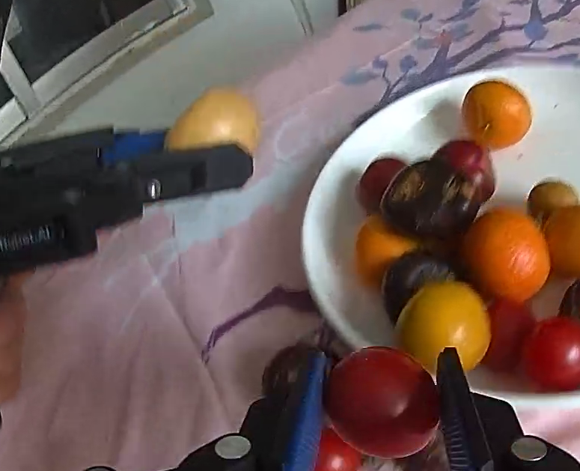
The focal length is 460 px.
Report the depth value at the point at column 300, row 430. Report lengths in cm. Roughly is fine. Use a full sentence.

Along the camera's viewing axis, the point at column 300, row 430 is 9 centimetres out.

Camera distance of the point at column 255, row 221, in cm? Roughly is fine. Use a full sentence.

The estimated depth of the point at column 255, row 221 from the camera is 34 centimetres.

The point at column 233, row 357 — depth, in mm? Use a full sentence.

The point at column 233, row 357 is at a depth of 264 millimetres.

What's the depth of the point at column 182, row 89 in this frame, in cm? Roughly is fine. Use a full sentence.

The estimated depth of the point at column 182, row 89 from the camera is 131 centimetres.

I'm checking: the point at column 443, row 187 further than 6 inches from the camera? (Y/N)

Y

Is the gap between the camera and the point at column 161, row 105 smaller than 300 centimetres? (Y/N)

Y

